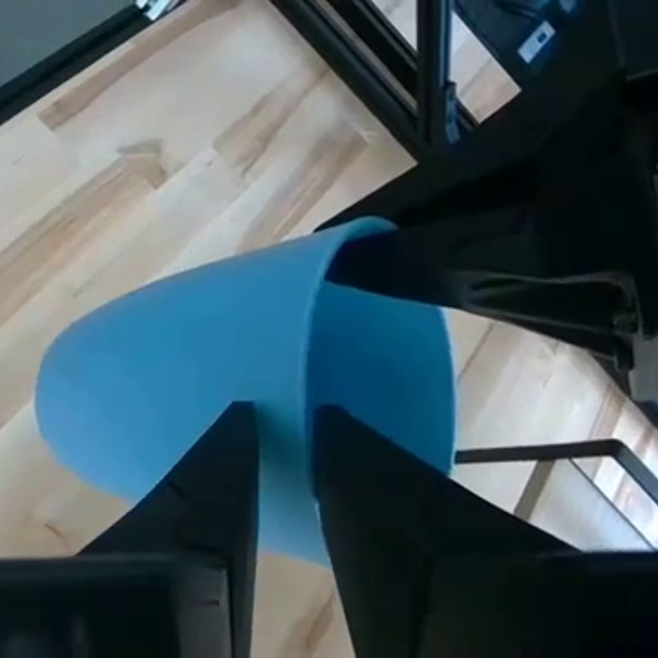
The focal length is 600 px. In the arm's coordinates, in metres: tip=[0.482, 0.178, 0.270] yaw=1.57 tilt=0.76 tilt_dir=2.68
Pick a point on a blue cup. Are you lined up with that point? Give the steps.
Blue cup: at (247, 331)
Where the gripper would land if lowered vertically: (300, 428)
Gap right in the image ≈ -0.009 m
Gap up in the image ≈ 0.018 m
Image right, in the arm's axes = (cos(yaw), sin(yaw)) = (cos(1.57), sin(1.57)) = (0.001, 1.000)
Image up, in the arm's axes = (-sin(yaw), cos(yaw)) = (-1.000, 0.001)
Move = gap right · image right + gap up · image up = -0.009 · (0.001, 1.000) + 0.018 · (-1.000, 0.001) = (-0.018, -0.009) m
Goal = tip + move = (0.482, 0.178) + (-0.018, -0.009) = (0.464, 0.169) m
Length of the move = √((-0.018)² + (-0.009)²) = 0.02012 m
Lined up (within 0.02 m)? 0.02012 ≥ 0.02, so no
